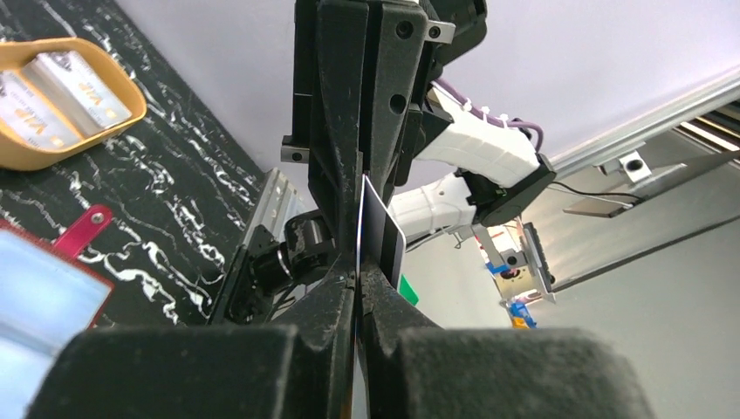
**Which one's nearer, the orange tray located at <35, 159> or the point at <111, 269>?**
orange tray located at <35, 159>

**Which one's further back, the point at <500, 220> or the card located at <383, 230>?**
point at <500, 220>

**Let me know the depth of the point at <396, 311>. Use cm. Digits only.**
8.6

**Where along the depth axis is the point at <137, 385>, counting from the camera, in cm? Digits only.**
3.0

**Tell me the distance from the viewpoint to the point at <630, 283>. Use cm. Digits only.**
268.8

